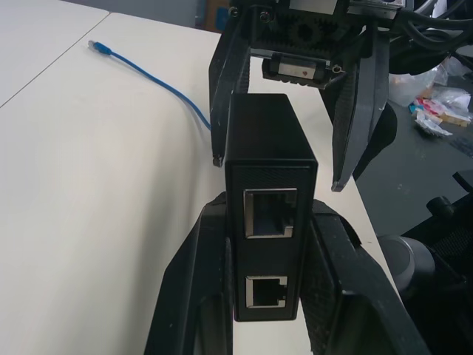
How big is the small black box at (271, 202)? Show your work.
Physical span: about 7.4 cm
Opposite edges: (271, 94), (271, 319)
Span in the image = 319 - 94 = 225 px
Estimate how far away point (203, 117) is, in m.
0.343
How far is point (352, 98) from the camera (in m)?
0.117
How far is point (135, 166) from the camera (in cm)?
27.1
